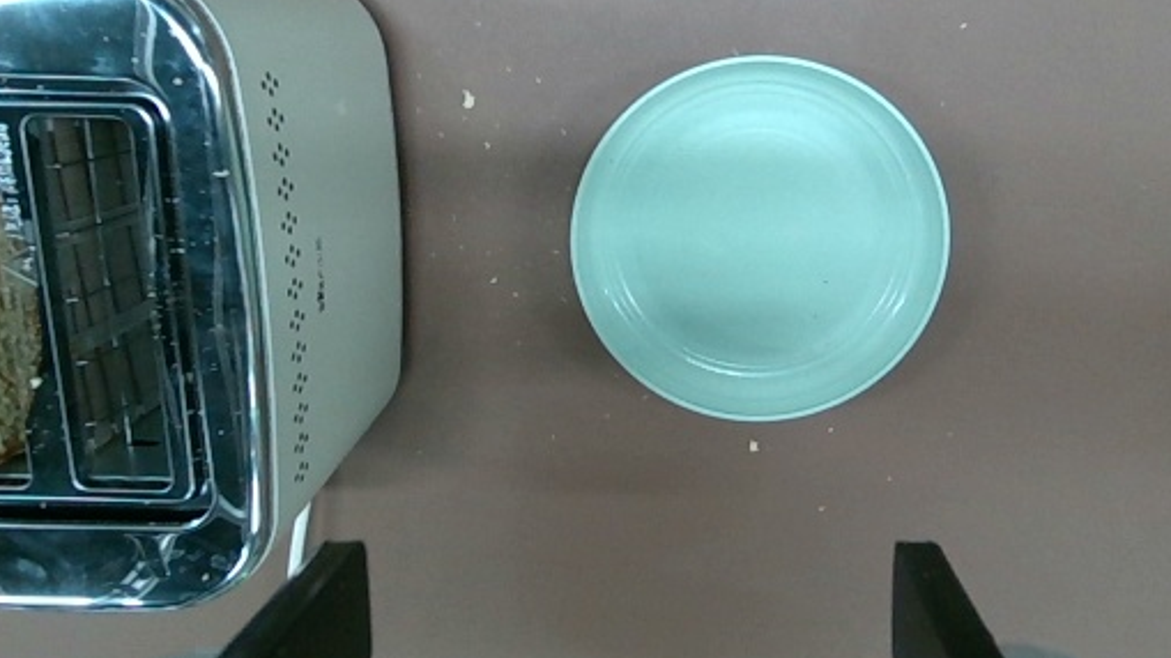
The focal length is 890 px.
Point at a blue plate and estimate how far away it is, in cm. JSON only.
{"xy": [762, 212], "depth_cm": 48.3}
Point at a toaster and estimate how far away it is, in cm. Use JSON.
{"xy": [169, 120], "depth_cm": 29.5}
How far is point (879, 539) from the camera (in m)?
0.537
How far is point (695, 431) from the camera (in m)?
0.520
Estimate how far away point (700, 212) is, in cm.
48.2
